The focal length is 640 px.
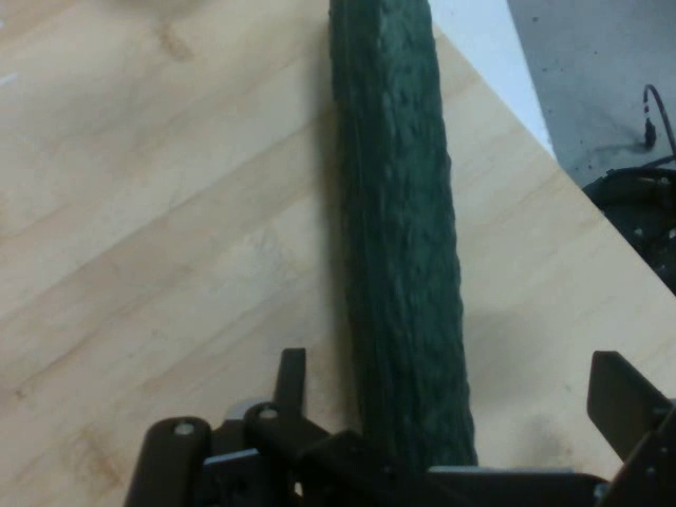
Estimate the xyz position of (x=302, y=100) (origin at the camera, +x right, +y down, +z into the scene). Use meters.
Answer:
(-0.014, -0.057, 0.240)

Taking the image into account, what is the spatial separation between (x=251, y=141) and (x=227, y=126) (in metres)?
0.010

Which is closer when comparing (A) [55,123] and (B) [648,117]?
(A) [55,123]

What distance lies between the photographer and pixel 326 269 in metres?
0.227

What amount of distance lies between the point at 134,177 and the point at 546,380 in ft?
0.526

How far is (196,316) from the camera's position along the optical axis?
0.217 m

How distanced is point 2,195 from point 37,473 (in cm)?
9.4

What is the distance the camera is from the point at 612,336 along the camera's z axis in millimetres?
226

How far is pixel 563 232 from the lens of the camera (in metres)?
0.235

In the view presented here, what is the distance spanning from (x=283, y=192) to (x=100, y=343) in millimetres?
81

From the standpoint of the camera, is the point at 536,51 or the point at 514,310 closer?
the point at 514,310

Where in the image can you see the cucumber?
(407, 264)

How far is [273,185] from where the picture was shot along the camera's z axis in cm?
23.1

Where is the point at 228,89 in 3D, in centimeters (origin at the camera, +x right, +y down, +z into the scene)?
(-4.1, -6.1, 23.8)

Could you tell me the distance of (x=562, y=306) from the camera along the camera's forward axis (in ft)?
0.748

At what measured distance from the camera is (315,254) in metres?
0.228

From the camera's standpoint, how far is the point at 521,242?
0.234 m
